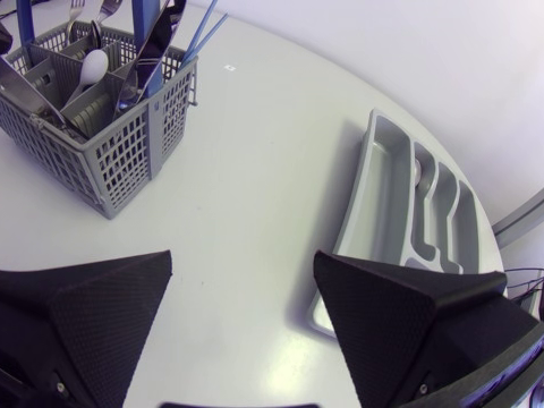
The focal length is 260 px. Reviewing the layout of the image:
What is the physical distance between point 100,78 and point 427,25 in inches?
26.14

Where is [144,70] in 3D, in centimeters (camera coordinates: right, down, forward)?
(-8.5, -9.1, 14.3)

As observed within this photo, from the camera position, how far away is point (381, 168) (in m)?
0.41

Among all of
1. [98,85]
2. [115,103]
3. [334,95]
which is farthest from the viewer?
[334,95]

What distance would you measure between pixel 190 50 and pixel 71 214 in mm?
207

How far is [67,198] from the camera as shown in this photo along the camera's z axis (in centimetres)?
21.4

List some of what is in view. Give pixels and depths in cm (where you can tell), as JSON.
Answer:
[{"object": "grey organizer", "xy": [370, 194], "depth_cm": 36.7}, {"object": "grey mesh basket", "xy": [109, 147]}, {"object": "white spoon", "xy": [93, 66], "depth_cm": 15.1}]

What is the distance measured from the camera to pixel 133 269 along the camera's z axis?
0.07 m

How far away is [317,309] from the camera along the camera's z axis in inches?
8.68

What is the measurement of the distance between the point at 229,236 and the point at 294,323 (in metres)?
0.11

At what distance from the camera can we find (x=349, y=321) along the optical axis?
7.8cm

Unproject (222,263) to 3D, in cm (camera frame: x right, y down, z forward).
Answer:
(-4.8, 5.9, 24.8)

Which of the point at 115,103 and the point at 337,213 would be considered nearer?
the point at 115,103

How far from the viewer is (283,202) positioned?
309 mm

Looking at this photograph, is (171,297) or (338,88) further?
(338,88)

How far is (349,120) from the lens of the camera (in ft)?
1.49

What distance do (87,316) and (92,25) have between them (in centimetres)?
31.0

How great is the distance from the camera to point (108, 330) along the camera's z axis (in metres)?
0.05
